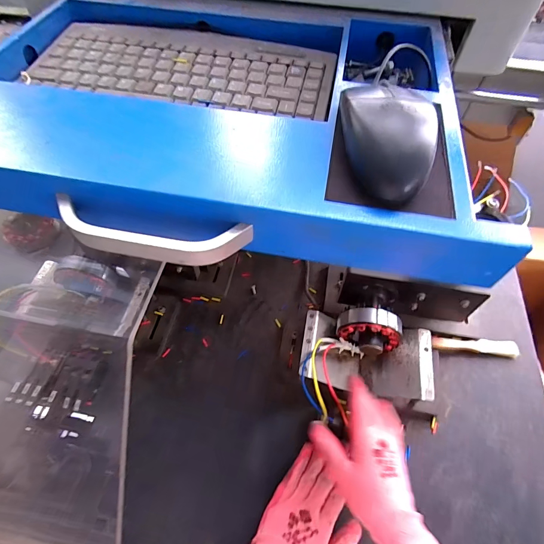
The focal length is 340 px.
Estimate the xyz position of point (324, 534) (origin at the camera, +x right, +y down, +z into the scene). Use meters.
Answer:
(0.059, 0.294, 0.378)

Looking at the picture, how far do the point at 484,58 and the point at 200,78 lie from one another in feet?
1.04

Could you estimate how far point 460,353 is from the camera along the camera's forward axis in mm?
537

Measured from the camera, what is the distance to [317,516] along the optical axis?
0.38 m

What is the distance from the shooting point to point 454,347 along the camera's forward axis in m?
0.54

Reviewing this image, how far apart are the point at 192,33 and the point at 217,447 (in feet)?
1.68

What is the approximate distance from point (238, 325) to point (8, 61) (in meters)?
0.42

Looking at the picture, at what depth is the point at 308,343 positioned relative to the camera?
1.577 feet

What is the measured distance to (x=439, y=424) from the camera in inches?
19.10

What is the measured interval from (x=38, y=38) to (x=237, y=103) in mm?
227

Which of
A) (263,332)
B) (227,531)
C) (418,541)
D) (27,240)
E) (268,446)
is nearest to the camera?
(418,541)

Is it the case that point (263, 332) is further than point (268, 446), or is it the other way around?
point (263, 332)

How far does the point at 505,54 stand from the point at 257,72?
0.924ft

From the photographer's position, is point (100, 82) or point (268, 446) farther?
point (268, 446)

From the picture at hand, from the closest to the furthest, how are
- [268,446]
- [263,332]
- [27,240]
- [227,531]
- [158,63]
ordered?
[158,63] → [227,531] → [268,446] → [263,332] → [27,240]

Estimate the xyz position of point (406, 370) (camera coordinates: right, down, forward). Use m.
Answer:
(0.188, 0.138, 0.472)

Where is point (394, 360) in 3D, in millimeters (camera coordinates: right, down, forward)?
(177, 127, 485)

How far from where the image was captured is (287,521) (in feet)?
1.26

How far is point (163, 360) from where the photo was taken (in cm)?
53.3

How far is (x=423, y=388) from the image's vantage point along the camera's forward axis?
1.482 feet

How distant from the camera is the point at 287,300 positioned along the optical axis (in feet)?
1.92

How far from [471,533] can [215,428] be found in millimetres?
352

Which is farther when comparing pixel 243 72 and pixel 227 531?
pixel 227 531
